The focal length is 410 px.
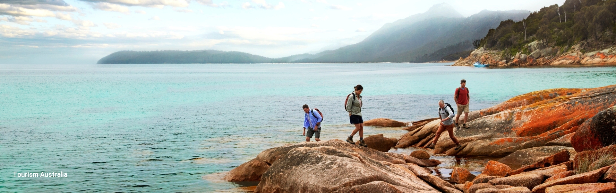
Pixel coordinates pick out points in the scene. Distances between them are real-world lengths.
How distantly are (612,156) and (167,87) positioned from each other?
74.0 meters

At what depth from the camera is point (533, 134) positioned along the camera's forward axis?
14.7m

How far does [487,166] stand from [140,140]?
1753 cm

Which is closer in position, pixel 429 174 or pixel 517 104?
pixel 429 174

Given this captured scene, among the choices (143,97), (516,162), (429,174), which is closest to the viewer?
(429,174)

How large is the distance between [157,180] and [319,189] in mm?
7941

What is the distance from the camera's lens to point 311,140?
20172mm

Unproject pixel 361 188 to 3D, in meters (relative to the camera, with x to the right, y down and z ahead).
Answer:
(0.95, 1.62, 7.27)

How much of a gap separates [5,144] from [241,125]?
1274 cm

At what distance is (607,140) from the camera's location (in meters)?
9.78

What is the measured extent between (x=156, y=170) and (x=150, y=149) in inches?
176

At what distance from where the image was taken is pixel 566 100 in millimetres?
15391

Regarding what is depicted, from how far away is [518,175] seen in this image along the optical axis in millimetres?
8586

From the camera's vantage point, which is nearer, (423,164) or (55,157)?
(423,164)

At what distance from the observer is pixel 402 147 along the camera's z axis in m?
18.2

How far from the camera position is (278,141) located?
2081 cm

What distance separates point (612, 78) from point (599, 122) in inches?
2310

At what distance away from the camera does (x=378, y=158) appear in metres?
11.5

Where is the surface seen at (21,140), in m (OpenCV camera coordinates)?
(-15.42, 2.37, 22.17)

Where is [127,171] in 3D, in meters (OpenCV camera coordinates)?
(-6.57, 2.72, 15.01)

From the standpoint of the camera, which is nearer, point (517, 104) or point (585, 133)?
point (585, 133)

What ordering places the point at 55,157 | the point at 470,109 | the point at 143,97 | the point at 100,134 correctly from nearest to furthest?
the point at 55,157, the point at 100,134, the point at 470,109, the point at 143,97

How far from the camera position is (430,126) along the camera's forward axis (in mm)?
18672
